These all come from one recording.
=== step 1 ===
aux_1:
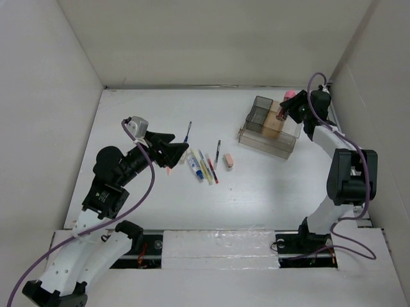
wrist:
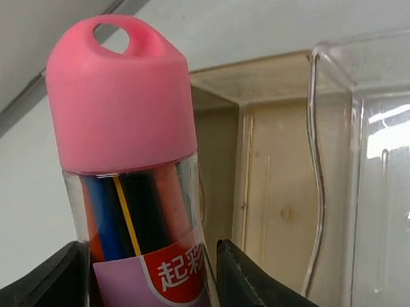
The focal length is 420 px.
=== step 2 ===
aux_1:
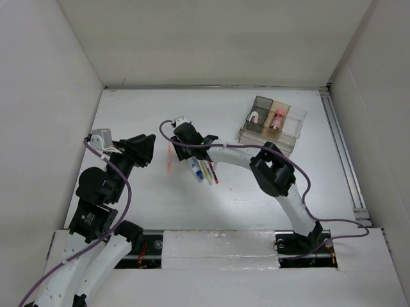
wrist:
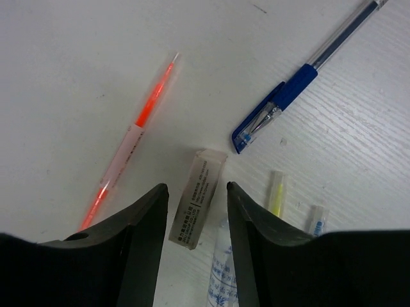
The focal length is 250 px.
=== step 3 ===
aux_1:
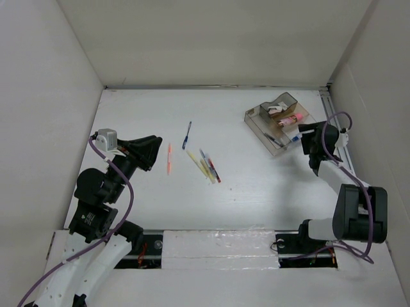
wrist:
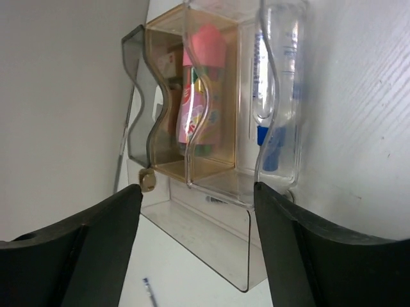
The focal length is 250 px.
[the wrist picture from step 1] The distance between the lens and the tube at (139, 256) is 11.5 cm.
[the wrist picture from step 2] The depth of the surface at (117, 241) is 6.8 cm.
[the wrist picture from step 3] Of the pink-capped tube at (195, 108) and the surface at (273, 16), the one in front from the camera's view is the surface at (273, 16).
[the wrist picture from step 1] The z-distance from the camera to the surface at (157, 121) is 11.2 cm.
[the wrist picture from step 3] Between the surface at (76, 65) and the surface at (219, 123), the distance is 30.9 cm.
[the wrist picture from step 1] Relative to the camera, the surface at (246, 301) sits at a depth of 8.8 cm.
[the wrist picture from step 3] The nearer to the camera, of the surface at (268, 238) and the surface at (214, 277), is the surface at (268, 238).
